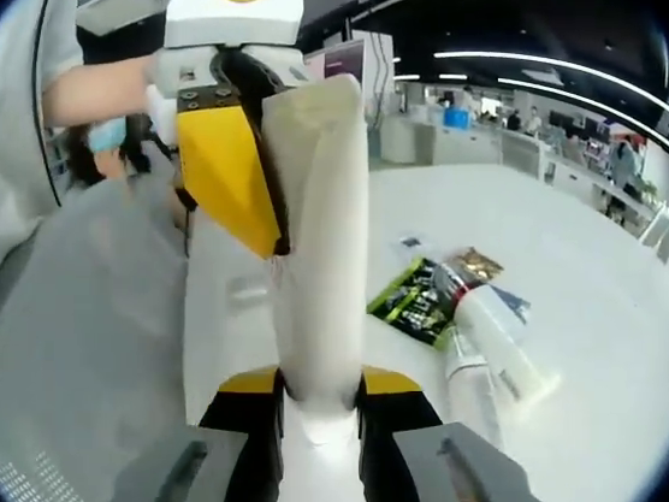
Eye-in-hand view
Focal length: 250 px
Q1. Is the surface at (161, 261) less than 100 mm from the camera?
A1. No.

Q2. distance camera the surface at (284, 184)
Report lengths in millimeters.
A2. 77

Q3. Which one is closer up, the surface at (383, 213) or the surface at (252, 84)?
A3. surface at (252, 84)

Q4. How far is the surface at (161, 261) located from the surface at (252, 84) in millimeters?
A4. 289

